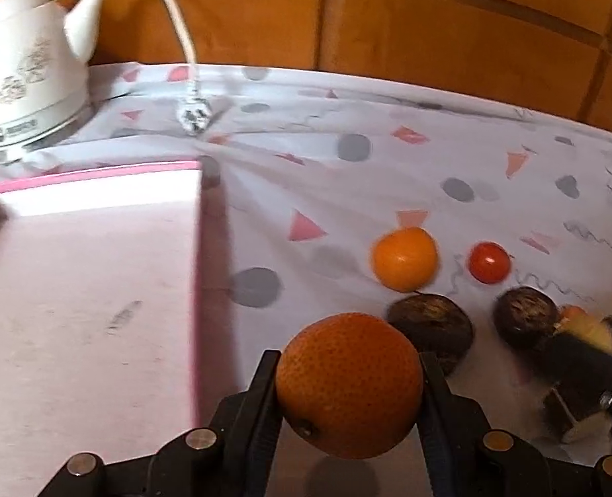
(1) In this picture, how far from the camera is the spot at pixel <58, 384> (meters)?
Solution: 0.167m.
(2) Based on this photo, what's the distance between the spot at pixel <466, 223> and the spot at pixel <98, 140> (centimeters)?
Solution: 33.2cm.
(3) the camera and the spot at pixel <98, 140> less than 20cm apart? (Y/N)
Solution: N.
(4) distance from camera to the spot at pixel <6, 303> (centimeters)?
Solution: 20.1cm.
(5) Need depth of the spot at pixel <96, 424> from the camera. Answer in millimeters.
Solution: 155mm.
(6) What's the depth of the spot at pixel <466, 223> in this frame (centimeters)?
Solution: 30.3cm.
